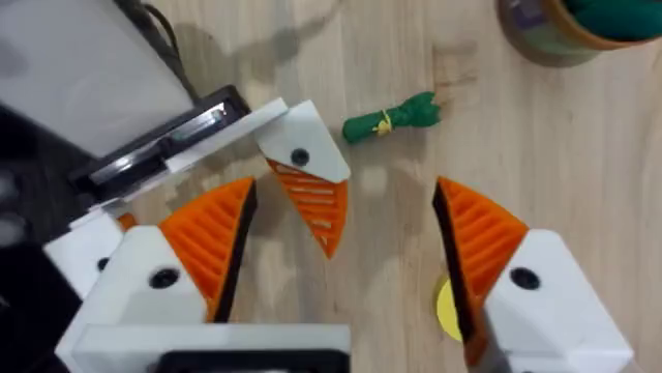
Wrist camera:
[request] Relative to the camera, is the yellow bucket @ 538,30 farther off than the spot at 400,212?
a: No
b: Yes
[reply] a
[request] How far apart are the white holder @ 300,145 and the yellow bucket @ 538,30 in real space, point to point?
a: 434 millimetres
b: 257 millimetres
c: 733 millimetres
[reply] b
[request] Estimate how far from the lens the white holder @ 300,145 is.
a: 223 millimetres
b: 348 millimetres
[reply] a
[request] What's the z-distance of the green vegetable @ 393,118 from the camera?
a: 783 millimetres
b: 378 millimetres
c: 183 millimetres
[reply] b
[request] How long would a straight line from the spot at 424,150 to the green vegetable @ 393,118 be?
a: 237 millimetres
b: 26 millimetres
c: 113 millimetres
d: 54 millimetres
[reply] d
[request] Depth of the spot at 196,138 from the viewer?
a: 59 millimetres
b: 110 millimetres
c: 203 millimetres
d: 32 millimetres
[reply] c
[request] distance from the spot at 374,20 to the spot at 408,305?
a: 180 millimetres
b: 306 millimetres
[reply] b
